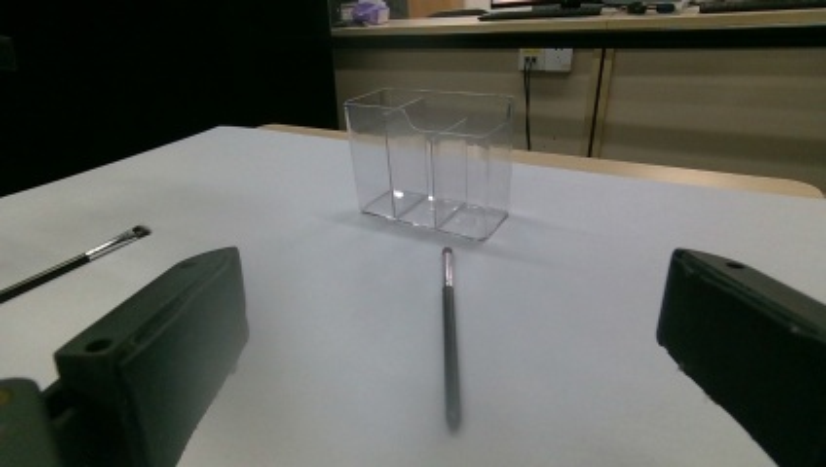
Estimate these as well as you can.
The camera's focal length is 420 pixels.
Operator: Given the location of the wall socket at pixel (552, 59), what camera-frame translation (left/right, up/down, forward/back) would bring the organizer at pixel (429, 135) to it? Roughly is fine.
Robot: right: 45 cm; up: 50 cm; forward: 108 cm
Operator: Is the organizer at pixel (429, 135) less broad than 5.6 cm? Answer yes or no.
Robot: no
